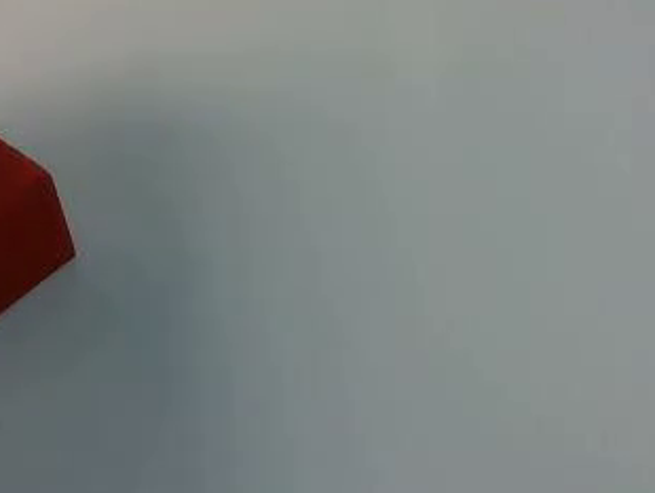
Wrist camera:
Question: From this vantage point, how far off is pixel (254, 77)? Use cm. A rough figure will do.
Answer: 61 centimetres

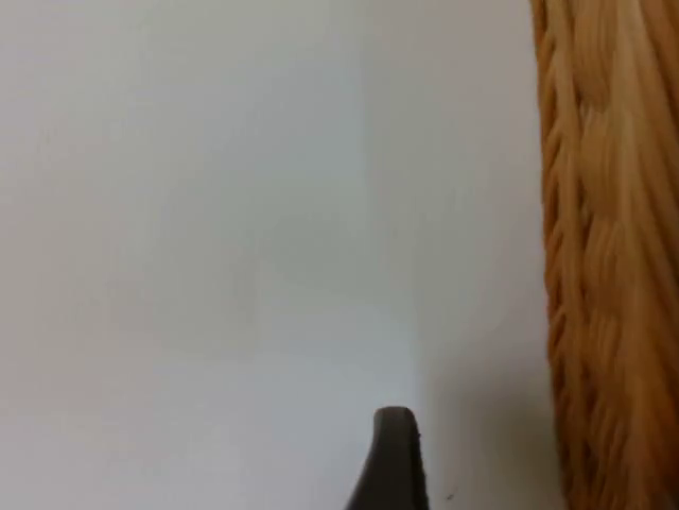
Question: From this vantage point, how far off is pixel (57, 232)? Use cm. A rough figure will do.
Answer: 14 centimetres

